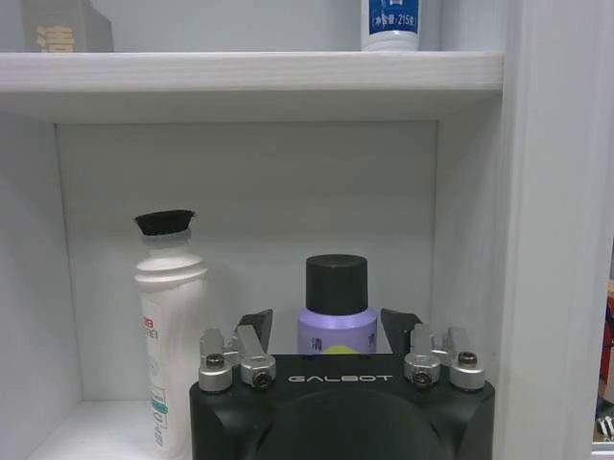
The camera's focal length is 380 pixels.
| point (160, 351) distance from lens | 0.202 m |
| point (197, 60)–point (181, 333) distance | 0.139 m |
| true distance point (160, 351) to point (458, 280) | 0.177 m |
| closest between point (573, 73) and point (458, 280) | point (573, 73) |
